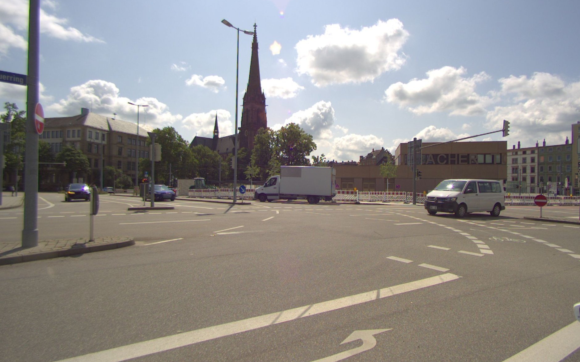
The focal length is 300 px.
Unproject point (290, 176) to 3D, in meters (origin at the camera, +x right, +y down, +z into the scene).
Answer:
(0.05, -0.37, 25.46)

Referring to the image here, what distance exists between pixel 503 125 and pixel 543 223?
12.3 metres

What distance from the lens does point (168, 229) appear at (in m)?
8.74

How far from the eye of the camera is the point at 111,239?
6.66 m

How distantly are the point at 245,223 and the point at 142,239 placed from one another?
3.54m

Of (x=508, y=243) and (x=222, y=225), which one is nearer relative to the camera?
(x=508, y=243)

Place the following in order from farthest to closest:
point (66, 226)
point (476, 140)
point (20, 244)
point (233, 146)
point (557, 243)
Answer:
1. point (476, 140)
2. point (233, 146)
3. point (66, 226)
4. point (557, 243)
5. point (20, 244)

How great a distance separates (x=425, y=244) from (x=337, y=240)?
6.98ft

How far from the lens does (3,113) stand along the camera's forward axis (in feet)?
177

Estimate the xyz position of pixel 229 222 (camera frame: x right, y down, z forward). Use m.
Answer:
(-2.05, 1.36, 10.26)

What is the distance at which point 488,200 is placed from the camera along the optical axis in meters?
16.4

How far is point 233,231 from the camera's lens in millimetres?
8564

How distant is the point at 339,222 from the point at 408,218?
13.3 ft

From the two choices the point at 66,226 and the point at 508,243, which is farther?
the point at 66,226

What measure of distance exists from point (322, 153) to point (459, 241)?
30.0m

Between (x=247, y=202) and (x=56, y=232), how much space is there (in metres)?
12.9

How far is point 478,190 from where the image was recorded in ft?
52.6

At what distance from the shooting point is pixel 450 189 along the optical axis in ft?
52.7

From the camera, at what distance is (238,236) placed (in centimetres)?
793

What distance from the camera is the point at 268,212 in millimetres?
13756

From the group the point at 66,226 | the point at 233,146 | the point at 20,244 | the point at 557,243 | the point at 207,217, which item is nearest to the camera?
the point at 20,244

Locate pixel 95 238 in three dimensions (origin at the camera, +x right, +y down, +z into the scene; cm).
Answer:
(-425, 120, 668)

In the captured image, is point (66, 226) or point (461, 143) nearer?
point (66, 226)
